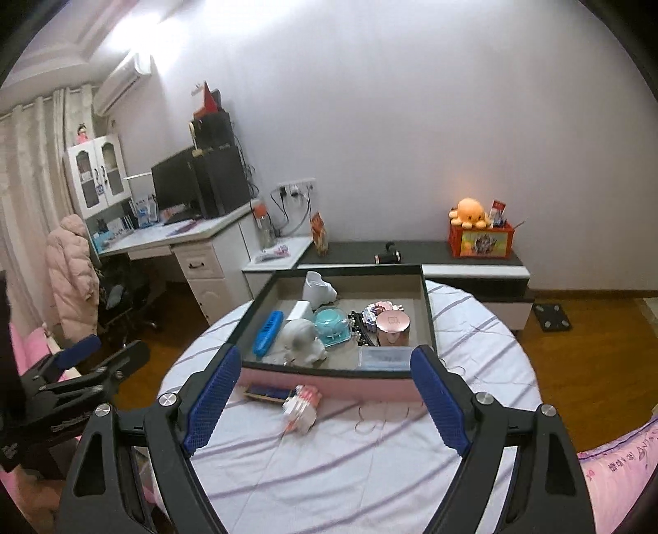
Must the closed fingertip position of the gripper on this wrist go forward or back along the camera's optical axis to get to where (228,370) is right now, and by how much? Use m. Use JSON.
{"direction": "back", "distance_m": 0.031}

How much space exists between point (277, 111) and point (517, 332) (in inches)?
72.54

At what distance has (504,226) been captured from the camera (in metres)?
1.028

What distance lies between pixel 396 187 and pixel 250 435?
51.39 inches

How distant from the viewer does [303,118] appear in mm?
1177

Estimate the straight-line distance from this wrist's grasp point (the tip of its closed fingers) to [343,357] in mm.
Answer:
234

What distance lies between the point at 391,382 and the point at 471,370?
0.408 ft

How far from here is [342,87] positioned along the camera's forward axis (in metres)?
1.032

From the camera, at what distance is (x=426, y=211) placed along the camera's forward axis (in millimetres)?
1274

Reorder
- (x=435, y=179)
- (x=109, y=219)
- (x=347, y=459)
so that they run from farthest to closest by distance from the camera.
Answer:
(x=109, y=219) → (x=435, y=179) → (x=347, y=459)

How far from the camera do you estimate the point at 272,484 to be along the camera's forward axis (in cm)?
20.2

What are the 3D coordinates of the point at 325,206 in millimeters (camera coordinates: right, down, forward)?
(8, -436, 1423)

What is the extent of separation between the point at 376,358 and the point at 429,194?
121.4cm

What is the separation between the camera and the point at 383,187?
1.278m

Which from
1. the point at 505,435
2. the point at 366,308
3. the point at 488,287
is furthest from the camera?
the point at 488,287

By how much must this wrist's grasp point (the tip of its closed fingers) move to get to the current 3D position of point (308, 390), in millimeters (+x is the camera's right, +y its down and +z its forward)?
(-20, 92, 150)

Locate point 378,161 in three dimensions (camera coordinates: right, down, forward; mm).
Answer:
(284, -633, 1208)

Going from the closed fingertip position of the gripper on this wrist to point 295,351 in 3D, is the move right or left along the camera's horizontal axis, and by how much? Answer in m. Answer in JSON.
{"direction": "left", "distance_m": 0.039}

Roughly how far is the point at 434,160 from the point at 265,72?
1.075 m

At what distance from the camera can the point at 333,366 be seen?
0.339m

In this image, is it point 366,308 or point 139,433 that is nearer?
point 139,433

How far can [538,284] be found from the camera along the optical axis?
1.231m

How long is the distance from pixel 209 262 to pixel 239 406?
3.350 ft

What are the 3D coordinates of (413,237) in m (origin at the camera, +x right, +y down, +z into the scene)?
(0.508, -0.251, 1.374)

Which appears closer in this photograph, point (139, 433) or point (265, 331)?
point (139, 433)

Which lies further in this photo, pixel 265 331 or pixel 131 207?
pixel 131 207

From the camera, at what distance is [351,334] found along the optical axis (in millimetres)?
385
